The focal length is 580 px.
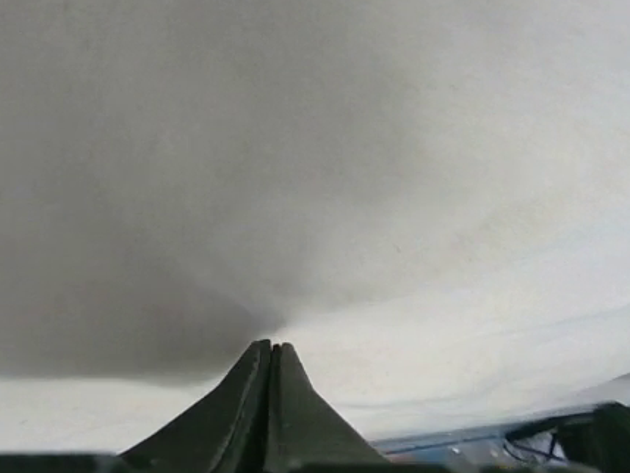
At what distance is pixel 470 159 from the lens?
0.110 metres

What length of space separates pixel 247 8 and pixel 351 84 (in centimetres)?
2.1

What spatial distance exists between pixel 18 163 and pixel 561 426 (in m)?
0.564

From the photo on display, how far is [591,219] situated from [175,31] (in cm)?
11.5

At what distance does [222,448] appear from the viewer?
3.05 inches

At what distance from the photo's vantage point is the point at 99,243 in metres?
0.102

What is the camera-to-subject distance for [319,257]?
0.126 m

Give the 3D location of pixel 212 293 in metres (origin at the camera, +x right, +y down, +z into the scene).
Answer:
(-0.023, 0.013, 0.127)

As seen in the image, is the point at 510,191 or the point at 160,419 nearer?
the point at 510,191

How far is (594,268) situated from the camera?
0.175 m

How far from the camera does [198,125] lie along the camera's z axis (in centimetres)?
8.6

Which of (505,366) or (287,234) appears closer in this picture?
(287,234)

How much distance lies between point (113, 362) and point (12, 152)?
0.078m

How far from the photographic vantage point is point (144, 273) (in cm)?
11.4

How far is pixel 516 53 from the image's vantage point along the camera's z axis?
9.1 cm

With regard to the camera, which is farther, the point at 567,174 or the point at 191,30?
the point at 567,174

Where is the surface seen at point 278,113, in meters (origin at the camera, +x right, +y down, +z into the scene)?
(-0.006, -0.018, 0.088)

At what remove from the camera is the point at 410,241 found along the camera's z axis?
13.1 centimetres

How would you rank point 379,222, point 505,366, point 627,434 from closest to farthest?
1. point 379,222
2. point 505,366
3. point 627,434

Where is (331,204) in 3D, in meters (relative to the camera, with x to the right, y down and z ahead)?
(0.003, -0.006, 0.110)

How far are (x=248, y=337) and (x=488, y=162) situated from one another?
3.02 inches

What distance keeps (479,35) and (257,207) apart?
45mm

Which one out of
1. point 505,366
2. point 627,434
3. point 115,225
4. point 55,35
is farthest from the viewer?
point 627,434
